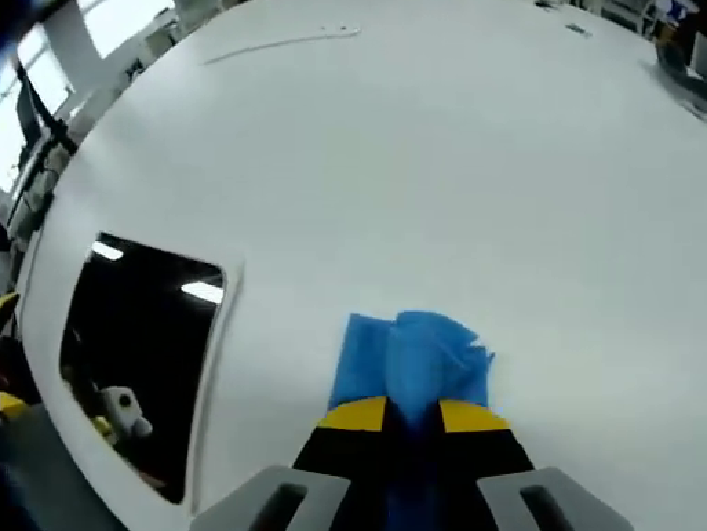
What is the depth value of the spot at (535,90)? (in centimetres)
20.2 centimetres.
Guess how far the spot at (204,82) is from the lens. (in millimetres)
327 millimetres.
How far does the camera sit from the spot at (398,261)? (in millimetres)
152 millimetres.
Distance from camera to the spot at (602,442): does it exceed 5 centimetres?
Yes.
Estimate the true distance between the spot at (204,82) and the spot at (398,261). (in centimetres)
40.8 centimetres.
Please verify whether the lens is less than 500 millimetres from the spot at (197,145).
Yes.
